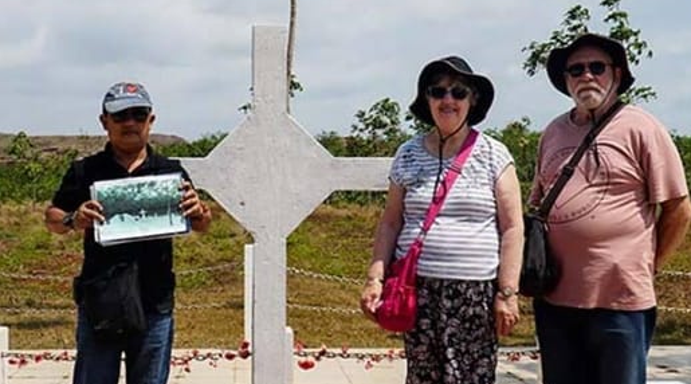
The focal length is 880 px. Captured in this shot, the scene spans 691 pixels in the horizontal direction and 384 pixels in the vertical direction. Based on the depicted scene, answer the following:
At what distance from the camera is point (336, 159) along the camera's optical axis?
3.43 metres

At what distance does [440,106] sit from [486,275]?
1.98 feet

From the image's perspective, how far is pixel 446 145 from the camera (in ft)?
10.4

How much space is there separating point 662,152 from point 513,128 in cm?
1891

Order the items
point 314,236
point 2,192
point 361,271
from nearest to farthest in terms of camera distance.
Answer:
point 361,271 → point 314,236 → point 2,192

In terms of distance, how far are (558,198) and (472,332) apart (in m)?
0.57

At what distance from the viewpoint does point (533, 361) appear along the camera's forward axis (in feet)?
24.1

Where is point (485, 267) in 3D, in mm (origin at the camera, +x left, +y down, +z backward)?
(-472, 261, -3061)

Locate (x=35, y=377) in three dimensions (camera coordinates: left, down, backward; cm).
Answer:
(227, 136, -621)

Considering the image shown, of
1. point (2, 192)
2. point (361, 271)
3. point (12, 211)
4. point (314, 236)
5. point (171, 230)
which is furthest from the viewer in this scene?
point (2, 192)

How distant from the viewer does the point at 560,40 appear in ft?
35.2

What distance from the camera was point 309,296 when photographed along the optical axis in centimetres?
1135

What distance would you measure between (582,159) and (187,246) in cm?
1243

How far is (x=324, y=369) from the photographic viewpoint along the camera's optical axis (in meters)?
6.70

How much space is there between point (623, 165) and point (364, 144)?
49.1 ft

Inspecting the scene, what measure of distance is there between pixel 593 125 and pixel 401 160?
685 millimetres

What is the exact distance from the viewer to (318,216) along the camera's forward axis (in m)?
18.8

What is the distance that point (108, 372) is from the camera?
3105 mm

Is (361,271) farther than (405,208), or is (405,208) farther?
(361,271)

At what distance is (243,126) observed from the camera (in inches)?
131

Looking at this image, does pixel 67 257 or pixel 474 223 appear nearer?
pixel 474 223

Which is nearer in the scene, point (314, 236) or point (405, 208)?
point (405, 208)

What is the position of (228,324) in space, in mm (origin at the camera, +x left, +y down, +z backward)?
(1224, 1385, -9100)
